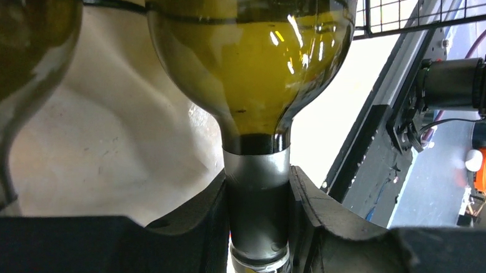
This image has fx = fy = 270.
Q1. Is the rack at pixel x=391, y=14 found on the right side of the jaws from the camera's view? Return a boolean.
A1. True

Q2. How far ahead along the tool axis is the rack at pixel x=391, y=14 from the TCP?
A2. Approx. 20.5 centimeters.

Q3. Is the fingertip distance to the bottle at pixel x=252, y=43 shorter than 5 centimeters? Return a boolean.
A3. False

